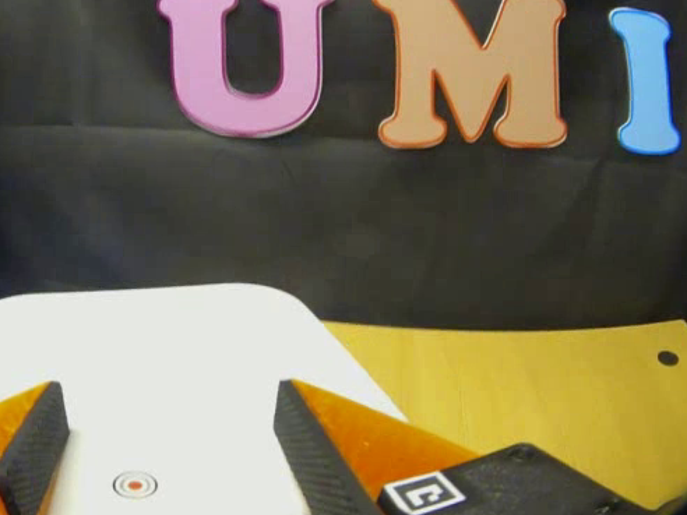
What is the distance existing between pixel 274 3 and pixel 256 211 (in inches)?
16.37

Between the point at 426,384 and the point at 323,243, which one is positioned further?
the point at 323,243

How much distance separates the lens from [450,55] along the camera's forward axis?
652mm

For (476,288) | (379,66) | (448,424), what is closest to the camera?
(448,424)

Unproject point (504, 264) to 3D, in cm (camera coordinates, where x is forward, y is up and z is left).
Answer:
(81.9, -2.7, -31.5)

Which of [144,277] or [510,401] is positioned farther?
[144,277]

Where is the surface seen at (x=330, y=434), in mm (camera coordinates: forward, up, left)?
(131, -63, -1)

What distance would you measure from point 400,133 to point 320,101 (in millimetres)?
149

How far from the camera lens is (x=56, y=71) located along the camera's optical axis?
620 millimetres

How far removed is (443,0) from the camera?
0.607m

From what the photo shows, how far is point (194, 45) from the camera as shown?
645mm

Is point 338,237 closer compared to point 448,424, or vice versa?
point 448,424

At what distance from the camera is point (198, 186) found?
74.1cm

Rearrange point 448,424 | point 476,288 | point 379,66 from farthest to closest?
1. point 476,288
2. point 379,66
3. point 448,424

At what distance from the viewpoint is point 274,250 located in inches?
31.54

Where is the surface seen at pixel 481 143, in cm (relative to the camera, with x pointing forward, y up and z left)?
(71.8, 20.1, -24.8)

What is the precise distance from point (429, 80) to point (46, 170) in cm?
73.5

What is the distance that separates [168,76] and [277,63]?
0.196 m

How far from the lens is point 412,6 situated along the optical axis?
61.7cm

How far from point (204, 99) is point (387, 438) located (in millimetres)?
713

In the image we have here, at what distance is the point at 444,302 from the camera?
865mm

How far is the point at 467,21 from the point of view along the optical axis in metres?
0.625

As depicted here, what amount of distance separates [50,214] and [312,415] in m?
0.821
